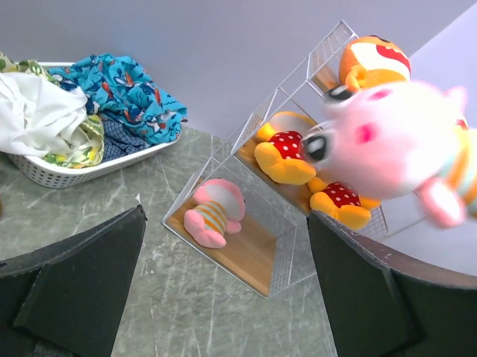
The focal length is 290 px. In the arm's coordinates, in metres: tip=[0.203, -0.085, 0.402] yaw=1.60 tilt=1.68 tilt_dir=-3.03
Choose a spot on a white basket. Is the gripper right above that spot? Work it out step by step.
White basket: pixel (48, 175)
Where the gripper would land: below the image
Offset right in the image ≈ -0.111 m
Offset up in the image ≈ 0.243 m
Image right, in the arm's axes = (cos(yaw), sin(yaw)) = (cos(1.60), sin(1.60)) = (-0.029, 1.000)
Image up, in the arm's axes = (-sin(yaw), cos(yaw)) = (-1.000, -0.029)
Move = offset right × image right + offset up × image up = -0.111 × (-0.029, 1.000) + 0.243 × (-1.000, -0.029) = (-0.240, -0.118) m
New position = tip + move = (0.203, -0.085) + (-0.240, -0.118) = (-0.037, -0.203) m
Length of the move = √((-0.240)² + (-0.118)²) = 0.267 m
Lined up (within 0.02 m)? 0.267 ≥ 0.02, so no
